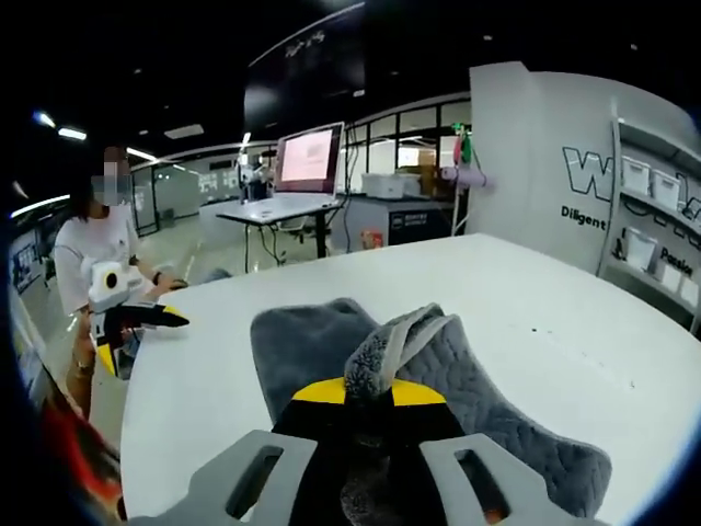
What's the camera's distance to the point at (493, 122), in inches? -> 73.4 inches.
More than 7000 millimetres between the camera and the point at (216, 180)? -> No.
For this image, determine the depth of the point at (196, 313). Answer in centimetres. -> 33.0 centimetres.
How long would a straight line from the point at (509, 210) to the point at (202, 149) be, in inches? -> 252.4 inches.
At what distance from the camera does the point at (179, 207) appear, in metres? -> 4.354 metres.
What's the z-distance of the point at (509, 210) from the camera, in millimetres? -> 2110 millimetres.
